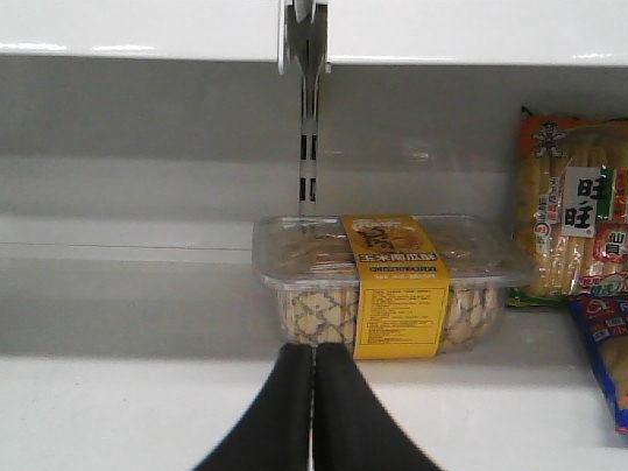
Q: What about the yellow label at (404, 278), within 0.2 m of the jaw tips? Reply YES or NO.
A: NO
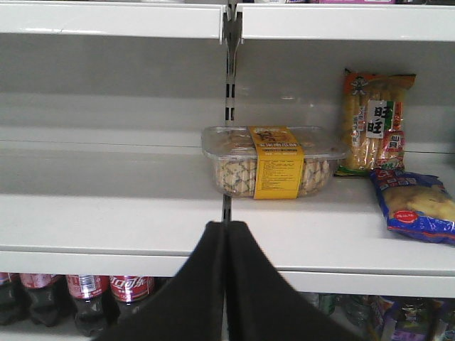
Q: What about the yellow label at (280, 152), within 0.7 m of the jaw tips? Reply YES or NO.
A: YES
